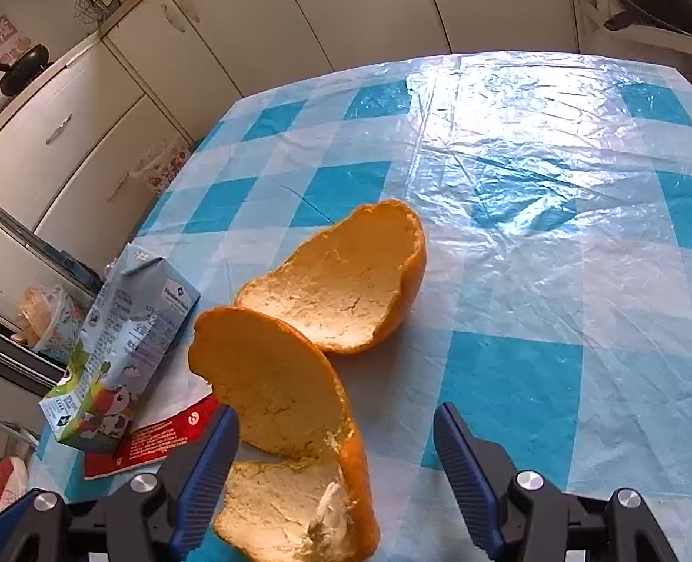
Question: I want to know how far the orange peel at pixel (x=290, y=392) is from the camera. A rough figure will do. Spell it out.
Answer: fourteen centimetres

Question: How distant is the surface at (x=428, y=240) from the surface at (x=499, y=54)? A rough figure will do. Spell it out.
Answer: twenty-three centimetres

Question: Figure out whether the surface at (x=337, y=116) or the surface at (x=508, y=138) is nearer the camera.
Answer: the surface at (x=508, y=138)

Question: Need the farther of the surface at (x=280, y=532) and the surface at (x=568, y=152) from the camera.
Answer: the surface at (x=568, y=152)

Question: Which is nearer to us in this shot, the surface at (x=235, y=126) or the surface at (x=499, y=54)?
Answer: the surface at (x=499, y=54)

